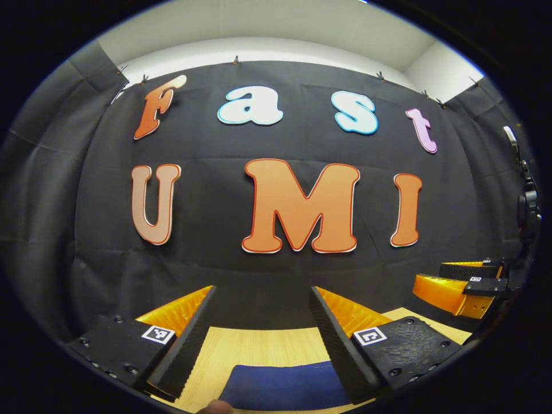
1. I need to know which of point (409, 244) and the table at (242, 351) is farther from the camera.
point (409, 244)
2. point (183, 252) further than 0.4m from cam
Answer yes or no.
yes
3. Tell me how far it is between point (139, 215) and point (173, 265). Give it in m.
approx. 0.253m
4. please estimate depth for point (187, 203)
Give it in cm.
approx. 55.7cm
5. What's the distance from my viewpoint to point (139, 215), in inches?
approx. 21.9in
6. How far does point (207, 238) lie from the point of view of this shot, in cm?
approx. 55.5cm
